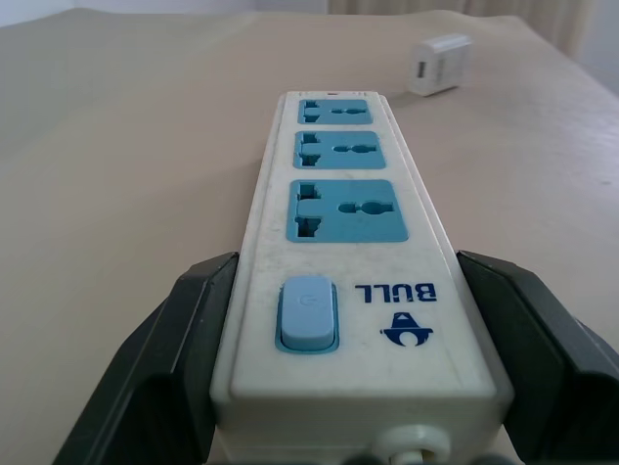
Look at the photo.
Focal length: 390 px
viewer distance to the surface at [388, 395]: 0.069 m.
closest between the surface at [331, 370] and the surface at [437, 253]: The surface at [331, 370].
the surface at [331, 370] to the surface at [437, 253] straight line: 0.043 m.
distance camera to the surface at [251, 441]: 0.075 m.
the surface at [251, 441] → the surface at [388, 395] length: 0.029 m.
